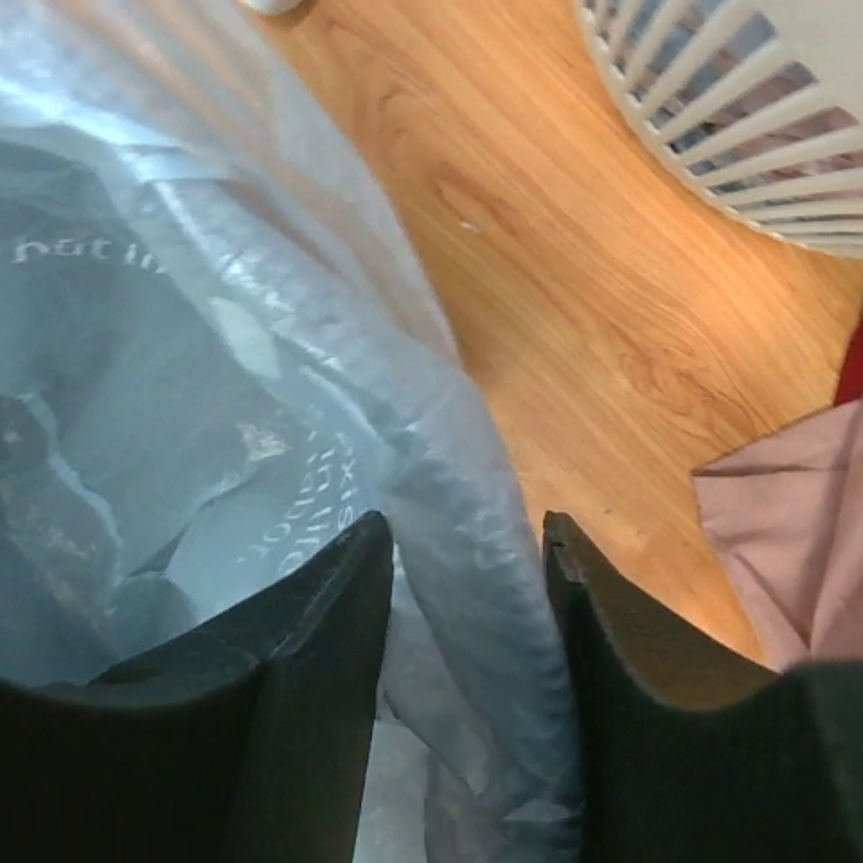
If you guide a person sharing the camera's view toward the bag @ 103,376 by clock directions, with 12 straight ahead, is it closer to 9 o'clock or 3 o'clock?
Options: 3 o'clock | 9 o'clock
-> 9 o'clock
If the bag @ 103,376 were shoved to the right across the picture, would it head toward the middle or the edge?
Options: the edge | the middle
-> the middle
